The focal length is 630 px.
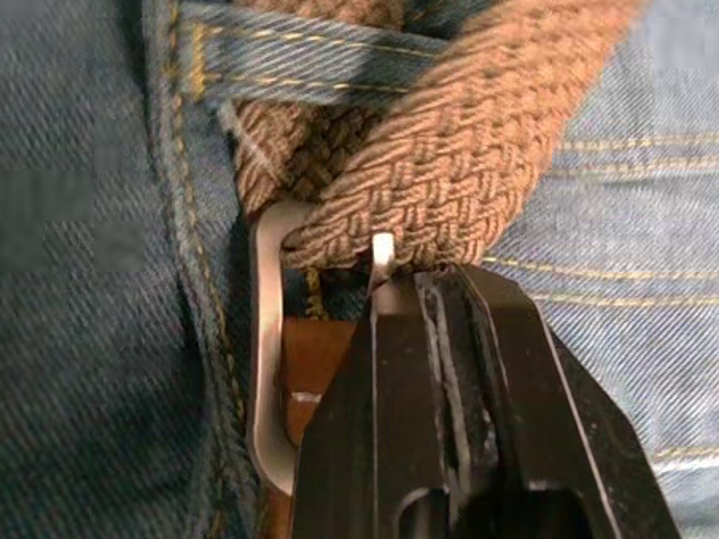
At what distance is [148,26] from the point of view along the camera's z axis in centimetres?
9.6

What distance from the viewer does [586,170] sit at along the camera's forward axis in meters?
0.132

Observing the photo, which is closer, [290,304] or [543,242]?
[290,304]

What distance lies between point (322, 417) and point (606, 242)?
0.288ft

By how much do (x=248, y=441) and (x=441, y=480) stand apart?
1.59 inches

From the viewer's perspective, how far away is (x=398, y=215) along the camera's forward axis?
0.093m

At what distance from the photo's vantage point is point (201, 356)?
0.097m

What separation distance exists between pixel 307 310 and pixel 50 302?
36 millimetres

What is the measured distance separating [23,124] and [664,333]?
12.6cm

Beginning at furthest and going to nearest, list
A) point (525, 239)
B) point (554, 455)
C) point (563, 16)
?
1. point (525, 239)
2. point (563, 16)
3. point (554, 455)

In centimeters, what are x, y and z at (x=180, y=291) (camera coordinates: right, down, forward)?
(-2.7, 0.3, 9.7)

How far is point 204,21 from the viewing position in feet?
0.309

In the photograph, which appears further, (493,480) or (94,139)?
(94,139)

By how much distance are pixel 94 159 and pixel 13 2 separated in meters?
0.026

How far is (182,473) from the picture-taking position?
0.094m

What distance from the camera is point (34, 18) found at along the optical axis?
94 mm

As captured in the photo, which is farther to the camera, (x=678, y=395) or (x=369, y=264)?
(x=678, y=395)

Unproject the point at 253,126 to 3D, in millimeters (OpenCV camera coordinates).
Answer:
(-16, -23, 99)

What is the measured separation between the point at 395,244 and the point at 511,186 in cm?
2.1

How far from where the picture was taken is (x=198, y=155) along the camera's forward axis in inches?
3.86

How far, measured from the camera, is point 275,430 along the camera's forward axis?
0.091 meters

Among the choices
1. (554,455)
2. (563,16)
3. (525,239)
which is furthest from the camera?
(525,239)

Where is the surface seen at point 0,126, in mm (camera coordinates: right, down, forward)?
(-51, -20, 91)
